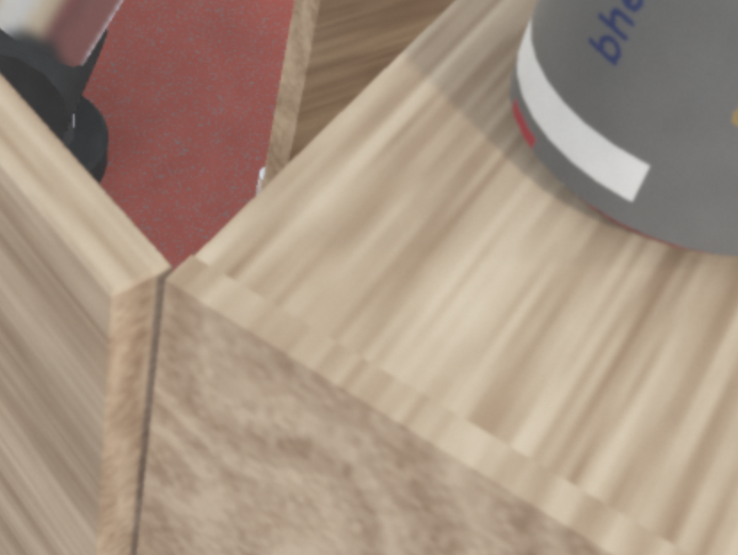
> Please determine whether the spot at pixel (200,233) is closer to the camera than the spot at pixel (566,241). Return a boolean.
false
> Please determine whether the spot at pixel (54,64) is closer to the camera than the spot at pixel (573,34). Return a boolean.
false
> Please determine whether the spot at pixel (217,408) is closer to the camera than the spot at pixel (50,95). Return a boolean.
true
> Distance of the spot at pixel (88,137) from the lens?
979 mm
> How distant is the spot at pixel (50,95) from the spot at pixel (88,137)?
112 mm
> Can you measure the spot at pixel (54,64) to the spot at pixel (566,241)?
685 mm
